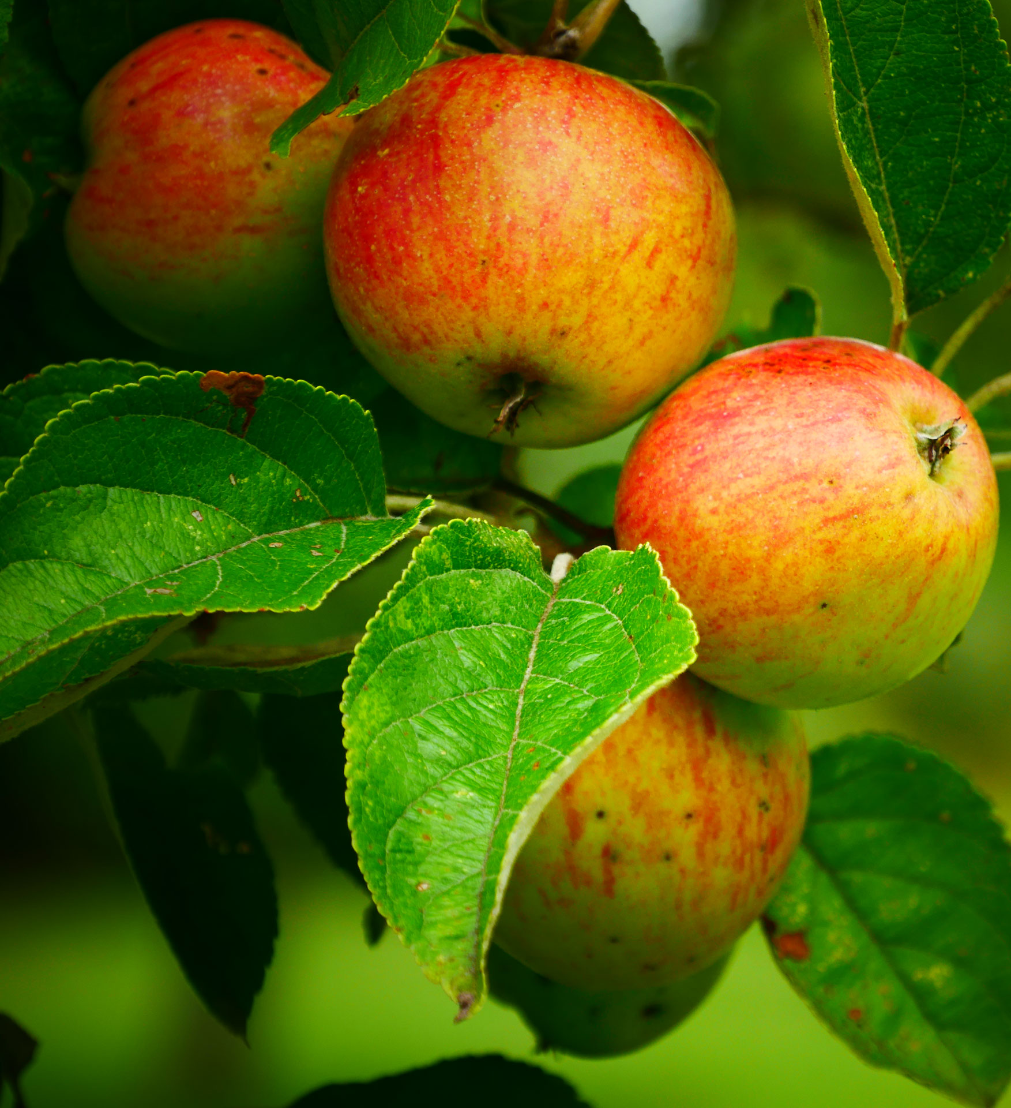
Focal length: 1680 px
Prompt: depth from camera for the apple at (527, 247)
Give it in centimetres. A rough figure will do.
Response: I'd estimate 28cm.

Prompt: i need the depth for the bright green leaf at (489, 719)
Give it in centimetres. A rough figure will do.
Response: Roughly 24cm.

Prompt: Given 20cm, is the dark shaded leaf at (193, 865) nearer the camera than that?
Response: No.

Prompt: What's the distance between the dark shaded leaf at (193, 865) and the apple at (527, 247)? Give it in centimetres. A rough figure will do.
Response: It's about 16cm.

